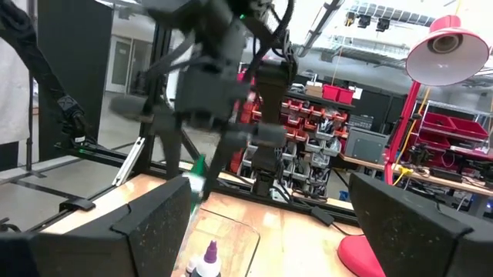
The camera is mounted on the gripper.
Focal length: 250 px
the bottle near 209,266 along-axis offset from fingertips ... 11.5 cm
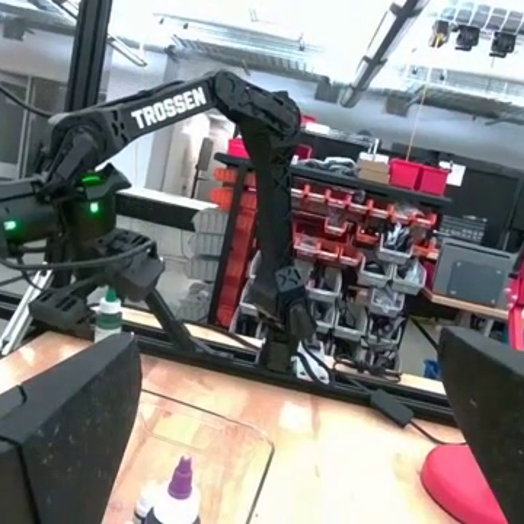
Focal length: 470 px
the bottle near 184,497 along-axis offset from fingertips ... 11.8 cm
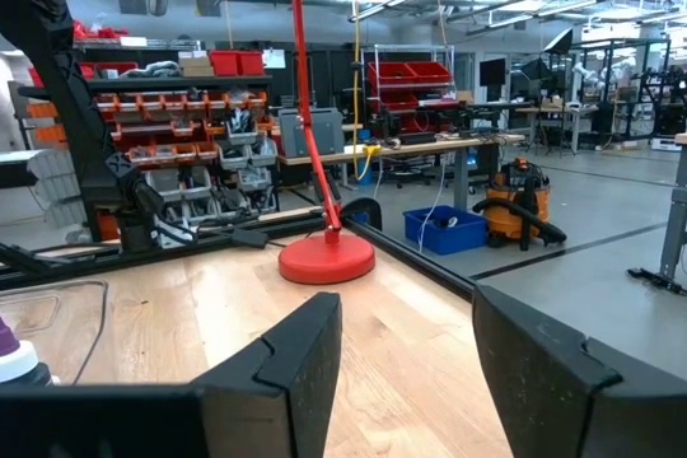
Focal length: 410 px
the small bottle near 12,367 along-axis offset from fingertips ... 11.5 cm
